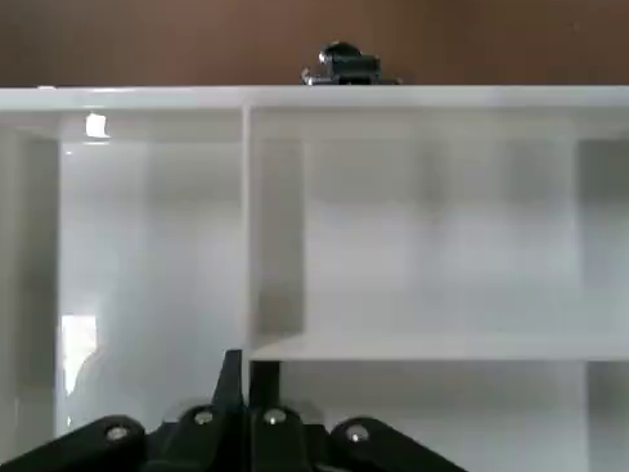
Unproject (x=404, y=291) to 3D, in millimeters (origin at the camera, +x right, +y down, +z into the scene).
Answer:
(32, 19, 180)

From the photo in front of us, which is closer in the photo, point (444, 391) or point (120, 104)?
point (120, 104)

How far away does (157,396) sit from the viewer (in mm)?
177

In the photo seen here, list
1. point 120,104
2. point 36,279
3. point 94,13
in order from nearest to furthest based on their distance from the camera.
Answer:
point 120,104, point 36,279, point 94,13

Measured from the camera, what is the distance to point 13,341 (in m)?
0.16

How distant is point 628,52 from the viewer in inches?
11.98

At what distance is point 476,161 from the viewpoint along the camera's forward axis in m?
0.18

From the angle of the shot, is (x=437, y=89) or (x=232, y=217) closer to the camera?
(x=437, y=89)

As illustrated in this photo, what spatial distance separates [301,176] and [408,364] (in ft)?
0.25

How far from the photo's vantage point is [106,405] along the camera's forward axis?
175 mm

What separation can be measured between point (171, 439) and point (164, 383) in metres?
0.08

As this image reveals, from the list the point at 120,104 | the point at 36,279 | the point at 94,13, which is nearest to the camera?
the point at 120,104

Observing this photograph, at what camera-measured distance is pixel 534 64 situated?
298 mm

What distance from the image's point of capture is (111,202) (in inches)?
6.94

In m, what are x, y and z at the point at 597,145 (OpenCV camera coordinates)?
(0.101, -0.032, 0.183)

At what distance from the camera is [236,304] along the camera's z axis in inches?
7.06

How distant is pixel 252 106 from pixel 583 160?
12.1 cm

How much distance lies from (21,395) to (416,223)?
14.7cm

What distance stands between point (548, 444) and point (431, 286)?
7.1 centimetres

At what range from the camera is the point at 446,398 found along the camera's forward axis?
7.25 inches

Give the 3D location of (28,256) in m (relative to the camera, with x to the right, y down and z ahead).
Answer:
(-0.098, 0.007, 0.164)

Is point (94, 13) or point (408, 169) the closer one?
point (408, 169)

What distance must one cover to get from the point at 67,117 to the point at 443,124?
119 millimetres
